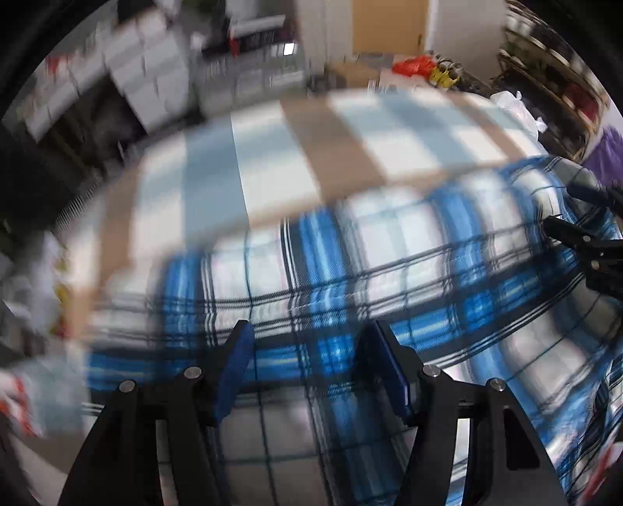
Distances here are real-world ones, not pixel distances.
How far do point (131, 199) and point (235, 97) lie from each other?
0.821 m

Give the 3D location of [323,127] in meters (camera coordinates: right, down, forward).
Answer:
(0.013, -0.156, 0.242)

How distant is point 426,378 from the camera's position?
71 mm

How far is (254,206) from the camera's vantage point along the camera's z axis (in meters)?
0.203

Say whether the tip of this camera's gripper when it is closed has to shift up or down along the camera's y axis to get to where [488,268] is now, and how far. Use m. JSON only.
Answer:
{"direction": "up", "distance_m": 0.033}

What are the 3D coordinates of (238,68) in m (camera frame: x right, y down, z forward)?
(-0.281, -0.748, 0.651)

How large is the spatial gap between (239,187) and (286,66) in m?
0.871

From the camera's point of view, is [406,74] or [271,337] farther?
[406,74]

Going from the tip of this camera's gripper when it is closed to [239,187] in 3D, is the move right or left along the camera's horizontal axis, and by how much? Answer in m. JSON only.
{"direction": "left", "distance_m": 0.069}

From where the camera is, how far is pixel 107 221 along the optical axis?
21.0cm

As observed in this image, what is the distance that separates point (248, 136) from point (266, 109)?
0.204ft

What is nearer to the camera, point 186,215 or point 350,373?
point 350,373

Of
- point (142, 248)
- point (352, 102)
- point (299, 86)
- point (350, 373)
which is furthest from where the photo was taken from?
point (299, 86)

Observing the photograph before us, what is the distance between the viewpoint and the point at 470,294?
12.4 centimetres

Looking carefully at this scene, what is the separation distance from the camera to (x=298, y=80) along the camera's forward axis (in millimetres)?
787

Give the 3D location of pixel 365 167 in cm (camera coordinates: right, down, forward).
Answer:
(5.1, -9.5, 21.4)

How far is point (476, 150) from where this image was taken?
22.3 centimetres

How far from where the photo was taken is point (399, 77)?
101.2 cm

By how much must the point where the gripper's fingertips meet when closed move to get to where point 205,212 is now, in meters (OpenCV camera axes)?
(-0.099, -0.084, 0.074)

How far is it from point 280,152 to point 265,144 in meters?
0.024

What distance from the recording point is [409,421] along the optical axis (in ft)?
0.212

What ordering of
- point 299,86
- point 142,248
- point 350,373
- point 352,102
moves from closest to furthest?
1. point 350,373
2. point 142,248
3. point 352,102
4. point 299,86

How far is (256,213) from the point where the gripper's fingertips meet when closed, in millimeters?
115

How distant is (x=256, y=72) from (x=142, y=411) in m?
1.036

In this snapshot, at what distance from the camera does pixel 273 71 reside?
712 mm

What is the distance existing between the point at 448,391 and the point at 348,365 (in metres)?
0.061

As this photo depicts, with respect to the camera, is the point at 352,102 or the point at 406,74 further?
the point at 406,74
